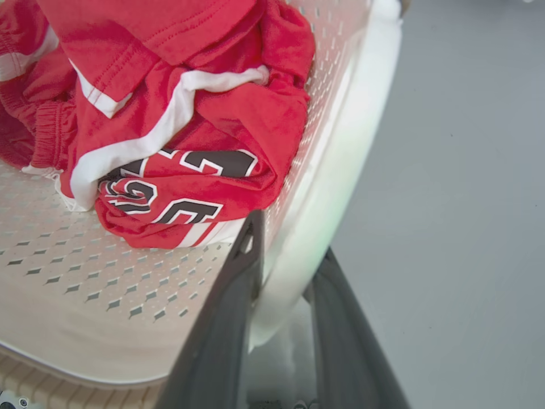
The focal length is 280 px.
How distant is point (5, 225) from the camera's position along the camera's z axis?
0.604 feet

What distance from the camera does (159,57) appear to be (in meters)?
0.17

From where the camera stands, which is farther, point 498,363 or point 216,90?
point 498,363

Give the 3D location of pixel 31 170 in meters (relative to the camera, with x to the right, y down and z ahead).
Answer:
(-0.200, -0.028, 0.225)

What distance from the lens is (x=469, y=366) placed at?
37.7 centimetres

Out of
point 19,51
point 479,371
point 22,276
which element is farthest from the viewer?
point 479,371

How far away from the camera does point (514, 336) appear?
383 mm

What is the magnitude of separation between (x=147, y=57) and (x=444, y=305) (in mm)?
449

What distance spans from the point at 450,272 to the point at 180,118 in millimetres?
405

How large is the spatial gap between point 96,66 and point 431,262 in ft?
1.42

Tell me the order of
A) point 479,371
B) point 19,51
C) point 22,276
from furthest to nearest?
point 479,371, point 19,51, point 22,276

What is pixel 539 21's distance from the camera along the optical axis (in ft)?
1.22

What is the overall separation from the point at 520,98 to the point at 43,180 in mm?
580

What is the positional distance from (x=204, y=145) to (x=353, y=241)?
10.73 inches

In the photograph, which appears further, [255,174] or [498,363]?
[498,363]

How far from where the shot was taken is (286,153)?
173mm

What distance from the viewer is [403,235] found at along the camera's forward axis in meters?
0.39

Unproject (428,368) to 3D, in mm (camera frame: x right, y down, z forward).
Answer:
(212, 224, 372)

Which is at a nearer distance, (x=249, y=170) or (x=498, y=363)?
(x=249, y=170)

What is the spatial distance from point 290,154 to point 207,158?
5.5cm

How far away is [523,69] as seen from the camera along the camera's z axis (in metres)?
0.38

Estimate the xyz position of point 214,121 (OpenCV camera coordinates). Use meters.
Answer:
(-0.037, -0.054, 0.178)

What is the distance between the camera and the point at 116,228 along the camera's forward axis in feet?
0.65
